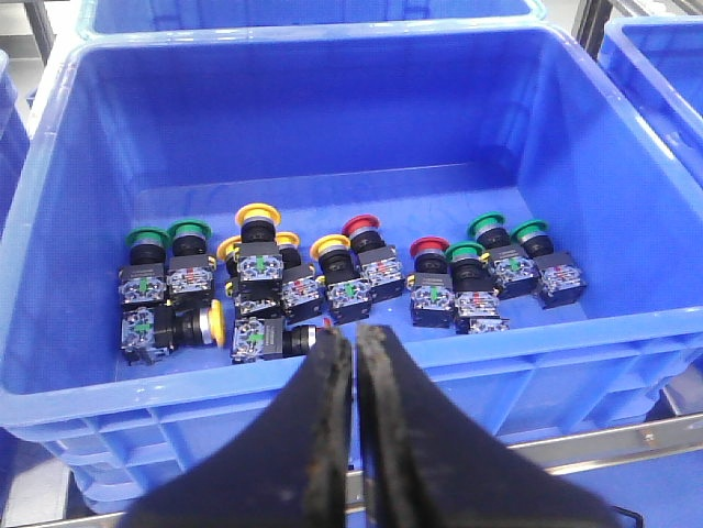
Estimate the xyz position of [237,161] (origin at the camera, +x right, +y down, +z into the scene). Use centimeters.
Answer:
(-11.4, -8.0, 54.1)

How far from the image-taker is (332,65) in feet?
1.577

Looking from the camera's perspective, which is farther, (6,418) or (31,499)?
(31,499)

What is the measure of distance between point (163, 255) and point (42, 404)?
22.9 cm

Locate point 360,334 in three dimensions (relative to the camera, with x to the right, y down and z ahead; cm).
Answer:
(0.2, 1.9, 11.0)

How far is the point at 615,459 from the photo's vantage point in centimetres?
38.9

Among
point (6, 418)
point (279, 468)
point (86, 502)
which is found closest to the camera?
point (279, 468)

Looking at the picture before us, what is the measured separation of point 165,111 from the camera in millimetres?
485

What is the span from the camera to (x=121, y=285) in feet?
1.433

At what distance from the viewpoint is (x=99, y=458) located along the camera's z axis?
29.6cm

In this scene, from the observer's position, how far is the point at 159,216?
1.728 feet

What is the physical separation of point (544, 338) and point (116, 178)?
15.20 inches

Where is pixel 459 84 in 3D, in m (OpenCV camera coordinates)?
(0.104, -0.151, 0.523)

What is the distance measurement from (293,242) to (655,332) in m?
0.293

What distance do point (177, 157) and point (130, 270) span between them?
0.132 metres

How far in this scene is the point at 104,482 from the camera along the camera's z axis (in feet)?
1.077

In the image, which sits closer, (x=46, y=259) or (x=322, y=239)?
(x=46, y=259)

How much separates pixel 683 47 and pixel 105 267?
55.1 cm

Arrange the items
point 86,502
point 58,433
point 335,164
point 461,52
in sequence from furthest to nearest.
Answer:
point 335,164 > point 461,52 > point 86,502 > point 58,433

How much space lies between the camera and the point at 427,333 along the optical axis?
462mm

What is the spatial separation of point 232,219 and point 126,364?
0.170 meters

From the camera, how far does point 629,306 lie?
16.64 inches

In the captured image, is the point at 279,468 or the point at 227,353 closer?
the point at 279,468
